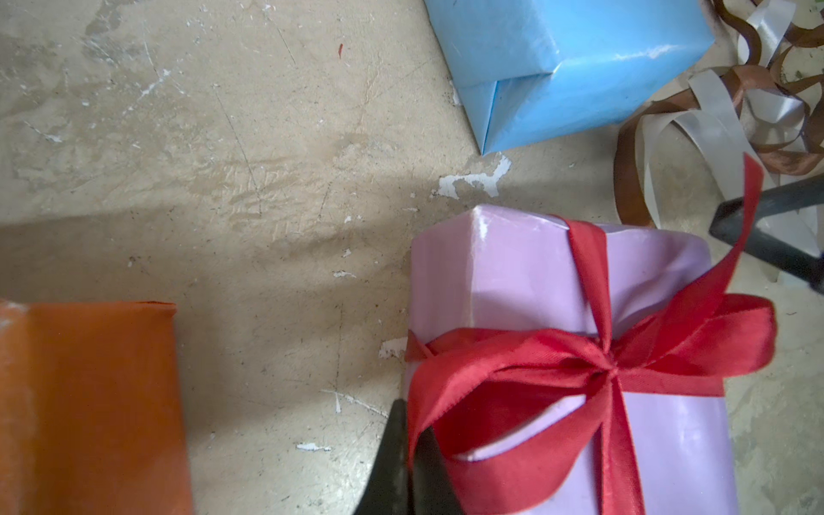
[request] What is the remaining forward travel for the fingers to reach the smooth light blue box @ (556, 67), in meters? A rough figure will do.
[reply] around 0.10m
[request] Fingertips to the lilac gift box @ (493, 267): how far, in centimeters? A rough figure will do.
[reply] around 6cm
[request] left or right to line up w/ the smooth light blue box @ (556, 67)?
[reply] right
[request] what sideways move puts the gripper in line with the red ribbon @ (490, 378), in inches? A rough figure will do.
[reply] right by 1in
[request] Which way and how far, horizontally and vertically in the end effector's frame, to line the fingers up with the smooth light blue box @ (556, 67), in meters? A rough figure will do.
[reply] right by 0.07m; up by 0.10m
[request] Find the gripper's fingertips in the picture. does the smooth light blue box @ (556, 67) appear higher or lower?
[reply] higher
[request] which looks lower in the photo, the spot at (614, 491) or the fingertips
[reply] the spot at (614, 491)
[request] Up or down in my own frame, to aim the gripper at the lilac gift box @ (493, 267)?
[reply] up
